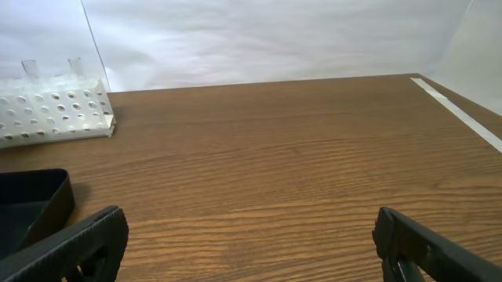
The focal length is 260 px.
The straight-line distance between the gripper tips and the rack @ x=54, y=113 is 42.9 cm.
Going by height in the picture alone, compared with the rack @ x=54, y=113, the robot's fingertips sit lower.
